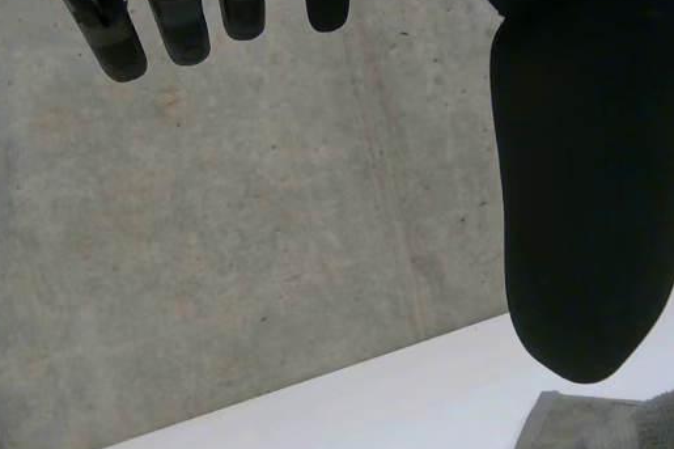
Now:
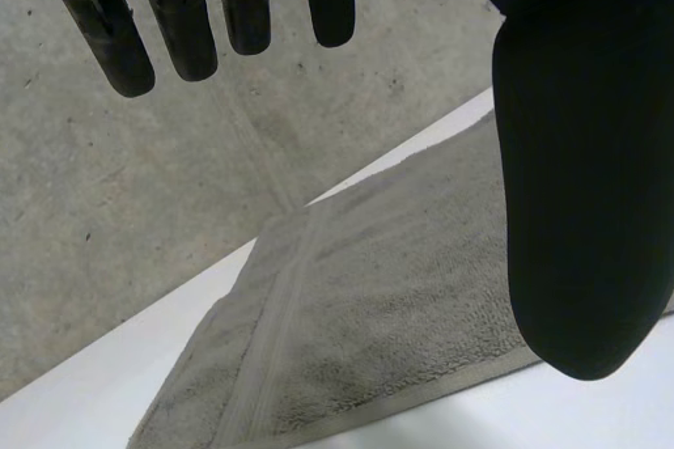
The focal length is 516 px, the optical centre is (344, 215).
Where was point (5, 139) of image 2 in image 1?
[230, 234]
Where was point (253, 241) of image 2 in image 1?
[385, 356]
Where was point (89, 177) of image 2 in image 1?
[278, 274]
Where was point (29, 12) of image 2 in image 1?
[273, 147]
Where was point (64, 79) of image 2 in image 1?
[282, 198]
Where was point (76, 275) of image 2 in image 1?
[246, 346]
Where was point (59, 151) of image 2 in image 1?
[263, 250]
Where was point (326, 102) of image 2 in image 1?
[477, 254]
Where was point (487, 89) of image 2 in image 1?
hidden
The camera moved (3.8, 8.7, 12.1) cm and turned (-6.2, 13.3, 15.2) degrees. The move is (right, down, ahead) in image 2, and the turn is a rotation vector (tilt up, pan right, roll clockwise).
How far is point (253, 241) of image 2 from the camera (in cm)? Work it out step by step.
In image 1: (385, 356)
Lens distortion: small
Corrected for the turn = (385, 356) rotated by (6.2, -13.3, -15.2) degrees = (294, 298)
Parallax in y = 298 - 241 = 57 px
Pixels from centre = 298 - 215 = 83 px
Depth = (focal length * move down - pixels from centre * move ahead) / parallax = (516 * 8.7 - 83 * 12.1) / 57 = (4489.2 - 1004.3) / 57 = 3484.9 / 57 = 61.1 cm
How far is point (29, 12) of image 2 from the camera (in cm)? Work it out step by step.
In image 1: (273, 147)
Lens distortion: small
Corrected for the turn = (273, 147) rotated by (6.2, -13.3, -15.2) degrees = (118, 123)
Parallax in y = 123 - 12 = 111 px
Pixels from centre = 123 - 215 = -92 px
Depth = (focal length * move down - pixels from centre * move ahead) / parallax = (516 * 8.7 - (-92) * 12.1) / 111 = (4489.2 - (-1113.2)) / 111 = 5602.4 / 111 = 50.5 cm
